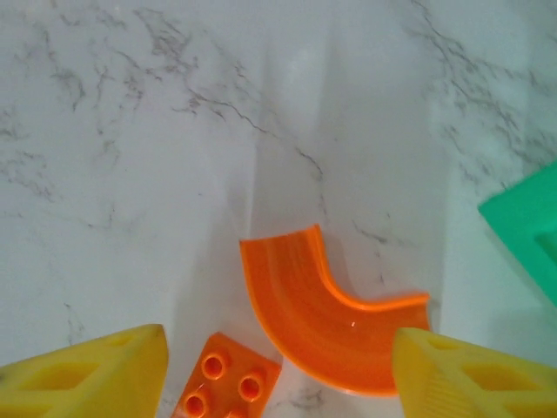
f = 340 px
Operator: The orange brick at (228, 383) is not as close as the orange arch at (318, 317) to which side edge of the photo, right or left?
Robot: Right.
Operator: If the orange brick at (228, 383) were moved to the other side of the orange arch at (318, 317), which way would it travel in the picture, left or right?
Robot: Right.
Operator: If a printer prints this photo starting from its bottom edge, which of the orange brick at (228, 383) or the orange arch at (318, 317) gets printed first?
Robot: The orange brick.
